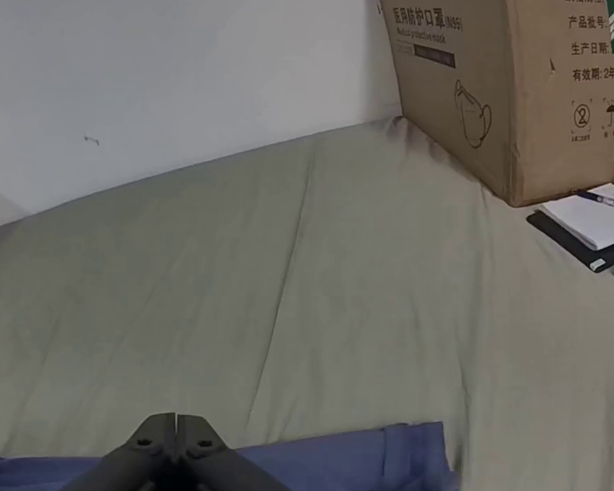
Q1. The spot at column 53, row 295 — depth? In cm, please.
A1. Around 64.6 centimeters

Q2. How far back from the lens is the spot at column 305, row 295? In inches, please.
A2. Around 21.3 inches

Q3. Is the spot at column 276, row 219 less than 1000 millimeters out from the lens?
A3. Yep

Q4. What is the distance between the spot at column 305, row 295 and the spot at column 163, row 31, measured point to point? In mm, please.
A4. Around 836 millimeters

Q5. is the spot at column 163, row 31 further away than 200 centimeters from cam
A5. Nope

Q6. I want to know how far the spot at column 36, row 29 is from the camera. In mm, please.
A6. Around 840 millimeters

